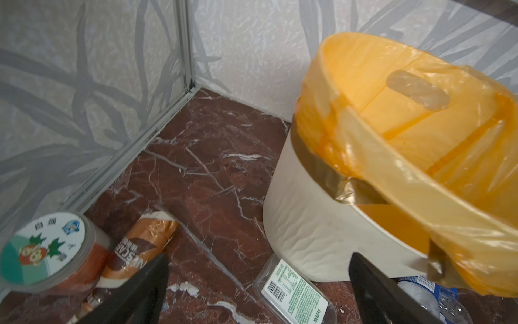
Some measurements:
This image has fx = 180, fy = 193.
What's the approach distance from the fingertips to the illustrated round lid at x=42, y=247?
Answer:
Approximately 0.089 m.
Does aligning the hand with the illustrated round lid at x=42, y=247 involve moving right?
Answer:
nope
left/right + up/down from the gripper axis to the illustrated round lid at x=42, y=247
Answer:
Left 0.251 m, then down 0.092 m.
